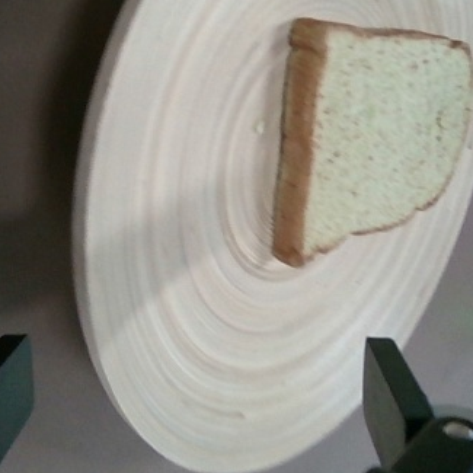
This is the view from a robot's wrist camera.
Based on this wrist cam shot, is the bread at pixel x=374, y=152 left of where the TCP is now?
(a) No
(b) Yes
(a)
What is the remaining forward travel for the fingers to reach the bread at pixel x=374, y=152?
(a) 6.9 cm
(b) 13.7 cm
(b)
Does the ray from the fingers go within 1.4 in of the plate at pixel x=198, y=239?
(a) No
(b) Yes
(b)
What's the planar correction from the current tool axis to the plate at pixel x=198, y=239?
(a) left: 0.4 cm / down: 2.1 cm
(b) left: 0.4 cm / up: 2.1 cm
(b)
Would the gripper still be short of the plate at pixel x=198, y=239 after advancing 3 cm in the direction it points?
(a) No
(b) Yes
(b)
